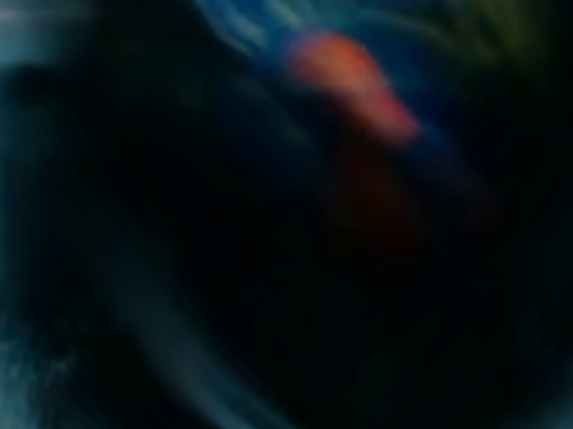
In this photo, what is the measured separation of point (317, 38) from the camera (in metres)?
0.080

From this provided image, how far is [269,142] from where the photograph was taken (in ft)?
0.291

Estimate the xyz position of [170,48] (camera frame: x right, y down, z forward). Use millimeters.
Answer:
(-13, -18, 85)

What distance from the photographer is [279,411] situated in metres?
0.103

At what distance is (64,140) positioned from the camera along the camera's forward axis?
0.096m

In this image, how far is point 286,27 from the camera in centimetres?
8.0

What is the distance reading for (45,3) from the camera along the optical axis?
85 mm

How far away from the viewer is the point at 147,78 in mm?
88

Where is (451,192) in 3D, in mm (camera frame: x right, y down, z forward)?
(18, -2, 87)

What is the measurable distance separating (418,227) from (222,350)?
0.032 m

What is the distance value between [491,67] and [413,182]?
1.5 cm

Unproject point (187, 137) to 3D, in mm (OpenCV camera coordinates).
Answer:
(-12, -9, 91)

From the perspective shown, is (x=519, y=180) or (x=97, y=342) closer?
(x=519, y=180)

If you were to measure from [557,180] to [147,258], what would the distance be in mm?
51

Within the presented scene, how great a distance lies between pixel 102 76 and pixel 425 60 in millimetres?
37

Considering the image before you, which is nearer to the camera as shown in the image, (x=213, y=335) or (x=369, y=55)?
(x=369, y=55)

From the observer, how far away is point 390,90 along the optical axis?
82 mm

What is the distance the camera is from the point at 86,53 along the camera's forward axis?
88 mm

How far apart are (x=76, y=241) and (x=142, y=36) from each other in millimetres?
32

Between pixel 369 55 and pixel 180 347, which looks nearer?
pixel 369 55

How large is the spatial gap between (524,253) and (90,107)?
0.053 m
